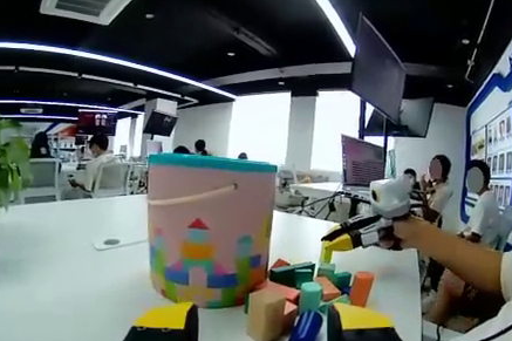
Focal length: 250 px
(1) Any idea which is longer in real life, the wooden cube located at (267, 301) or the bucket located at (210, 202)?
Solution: the bucket
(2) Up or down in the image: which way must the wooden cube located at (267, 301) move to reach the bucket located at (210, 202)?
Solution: up
